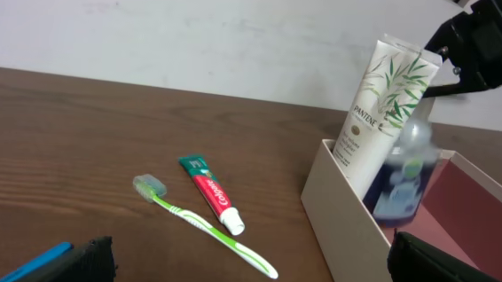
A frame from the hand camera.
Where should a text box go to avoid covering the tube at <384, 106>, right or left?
Left.

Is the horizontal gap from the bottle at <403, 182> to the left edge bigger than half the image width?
Yes.

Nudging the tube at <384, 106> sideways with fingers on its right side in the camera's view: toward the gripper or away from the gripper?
Toward the gripper.

